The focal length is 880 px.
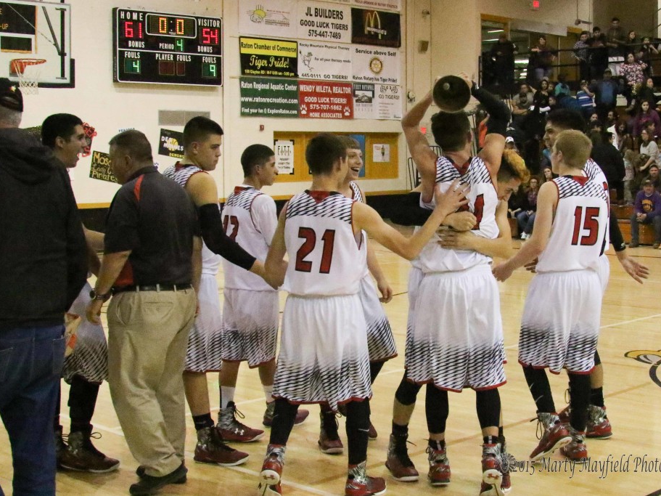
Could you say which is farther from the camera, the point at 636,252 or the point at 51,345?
the point at 636,252

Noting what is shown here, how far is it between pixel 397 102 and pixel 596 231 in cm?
1933

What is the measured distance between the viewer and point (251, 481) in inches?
191

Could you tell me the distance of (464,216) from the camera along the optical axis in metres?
4.44

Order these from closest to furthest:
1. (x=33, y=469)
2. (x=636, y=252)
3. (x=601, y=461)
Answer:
(x=33, y=469) < (x=601, y=461) < (x=636, y=252)

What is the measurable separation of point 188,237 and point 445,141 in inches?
56.3

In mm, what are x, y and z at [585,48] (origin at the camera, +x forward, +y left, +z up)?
(23260, -6747, 5271)

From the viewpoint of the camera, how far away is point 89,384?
5.07m

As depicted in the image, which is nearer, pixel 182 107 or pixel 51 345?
pixel 51 345

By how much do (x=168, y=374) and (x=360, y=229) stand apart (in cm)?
129

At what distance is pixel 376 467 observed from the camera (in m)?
5.06

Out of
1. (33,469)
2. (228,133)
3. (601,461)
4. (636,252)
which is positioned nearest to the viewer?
(33,469)

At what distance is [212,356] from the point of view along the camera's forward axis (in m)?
5.40

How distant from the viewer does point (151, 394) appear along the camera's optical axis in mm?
4547

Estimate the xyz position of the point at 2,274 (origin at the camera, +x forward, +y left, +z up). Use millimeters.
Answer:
(3491, 1289, -103)

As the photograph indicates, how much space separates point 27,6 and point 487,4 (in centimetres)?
1350

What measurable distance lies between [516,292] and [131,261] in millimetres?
8653

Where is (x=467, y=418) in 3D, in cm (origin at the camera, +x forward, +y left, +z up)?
(610, -95, -118)

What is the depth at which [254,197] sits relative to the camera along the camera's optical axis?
5581mm

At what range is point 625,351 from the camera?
27.1ft

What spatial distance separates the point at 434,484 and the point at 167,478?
55.4 inches

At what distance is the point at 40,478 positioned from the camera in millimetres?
3589

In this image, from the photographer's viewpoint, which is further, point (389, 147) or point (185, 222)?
point (389, 147)
